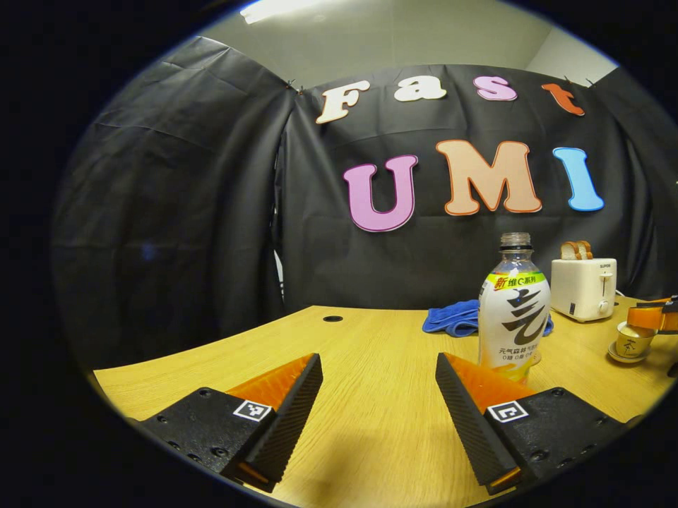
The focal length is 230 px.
Tell me the distance from the camera to the surface at [460, 195].
(1) 18.1 inches
(2) 28.5 inches
(3) 11.5 inches
Answer: (2) 28.5 inches
Estimate the distance between the camera and the surface at [385, 121].
(1) 35.6 inches
(2) 21.3 inches
Answer: (1) 35.6 inches
distance from camera to the surface at [517, 193]?
(1) 12.6 inches
(2) 24.4 inches
Answer: (2) 24.4 inches
depth from camera for the surface at [506, 190]
(1) 39.4 inches
(2) 25.4 inches
(3) 16.4 inches
Answer: (2) 25.4 inches
